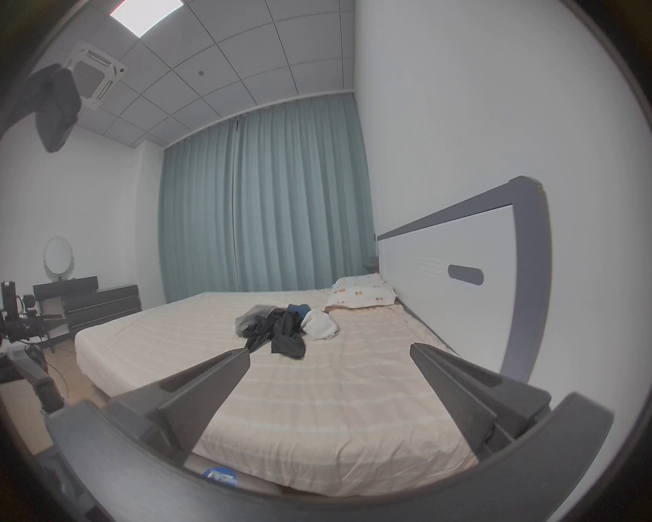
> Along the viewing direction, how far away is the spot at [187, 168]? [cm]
I'd say 210.3 centimeters.
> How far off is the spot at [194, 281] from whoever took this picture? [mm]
Estimated at 2177 millimeters.
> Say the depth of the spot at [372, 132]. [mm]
Depth: 1310 millimeters.
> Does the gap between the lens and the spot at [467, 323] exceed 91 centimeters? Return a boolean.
false
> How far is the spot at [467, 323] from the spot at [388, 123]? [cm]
About 111.2 centimeters.
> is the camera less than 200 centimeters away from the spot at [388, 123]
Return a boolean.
true
